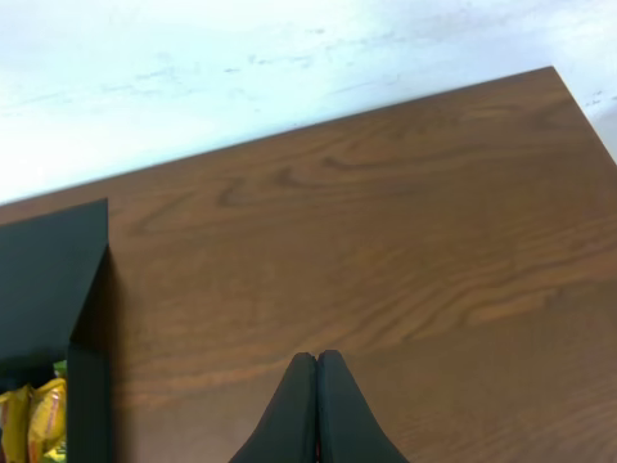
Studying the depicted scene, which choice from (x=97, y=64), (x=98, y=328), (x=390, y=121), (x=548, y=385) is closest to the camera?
(x=548, y=385)

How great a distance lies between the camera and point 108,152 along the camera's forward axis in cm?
64.3

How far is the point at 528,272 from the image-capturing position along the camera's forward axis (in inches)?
20.85

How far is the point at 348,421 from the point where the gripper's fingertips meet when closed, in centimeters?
3.3

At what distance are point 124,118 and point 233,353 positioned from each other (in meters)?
0.361

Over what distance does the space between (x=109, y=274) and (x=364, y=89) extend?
1.520ft

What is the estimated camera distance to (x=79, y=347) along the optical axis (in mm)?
495

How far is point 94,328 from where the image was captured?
1.874ft

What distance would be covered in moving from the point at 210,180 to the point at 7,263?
328 millimetres

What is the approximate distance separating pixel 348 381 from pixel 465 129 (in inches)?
24.58

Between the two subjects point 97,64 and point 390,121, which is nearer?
point 97,64

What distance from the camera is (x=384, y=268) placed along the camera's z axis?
55.4 cm

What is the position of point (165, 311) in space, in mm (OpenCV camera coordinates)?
(-194, 109, 568)

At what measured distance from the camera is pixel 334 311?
0.539 metres

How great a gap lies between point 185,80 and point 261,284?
11.47 inches

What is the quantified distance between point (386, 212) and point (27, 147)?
1.726ft

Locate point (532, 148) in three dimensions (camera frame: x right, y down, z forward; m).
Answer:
(0.326, -0.121, 0.600)

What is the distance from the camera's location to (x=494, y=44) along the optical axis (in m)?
0.597

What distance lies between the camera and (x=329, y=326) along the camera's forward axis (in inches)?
20.99

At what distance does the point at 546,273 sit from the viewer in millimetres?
526

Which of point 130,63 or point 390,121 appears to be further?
point 390,121

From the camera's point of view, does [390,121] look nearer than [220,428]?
No

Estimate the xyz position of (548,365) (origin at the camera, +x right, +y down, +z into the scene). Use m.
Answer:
(0.280, 0.157, 0.483)

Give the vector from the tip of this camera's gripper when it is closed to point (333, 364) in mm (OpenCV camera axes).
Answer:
(5, -8, -11)

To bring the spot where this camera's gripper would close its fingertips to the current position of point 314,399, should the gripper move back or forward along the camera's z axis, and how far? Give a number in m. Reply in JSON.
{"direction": "back", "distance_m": 0.020}

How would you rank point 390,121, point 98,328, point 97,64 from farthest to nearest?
point 390,121, point 98,328, point 97,64

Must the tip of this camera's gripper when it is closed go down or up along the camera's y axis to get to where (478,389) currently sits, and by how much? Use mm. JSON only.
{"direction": "down", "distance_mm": 149}
